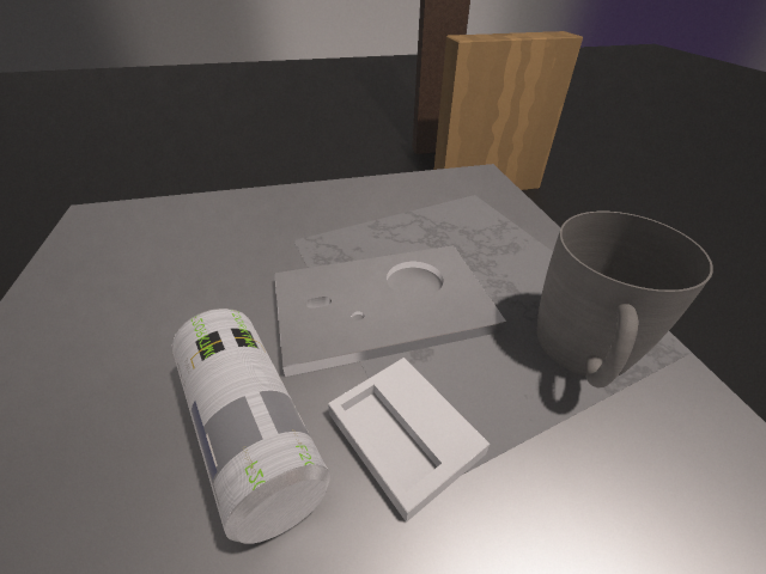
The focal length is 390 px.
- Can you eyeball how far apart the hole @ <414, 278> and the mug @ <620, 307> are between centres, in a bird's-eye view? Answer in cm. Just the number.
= 14.3
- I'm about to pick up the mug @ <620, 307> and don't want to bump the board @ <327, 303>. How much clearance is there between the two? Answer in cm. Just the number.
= 2.3
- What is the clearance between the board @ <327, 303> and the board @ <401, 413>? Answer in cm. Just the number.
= 1.4
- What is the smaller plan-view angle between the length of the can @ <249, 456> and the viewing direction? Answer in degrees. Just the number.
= 32
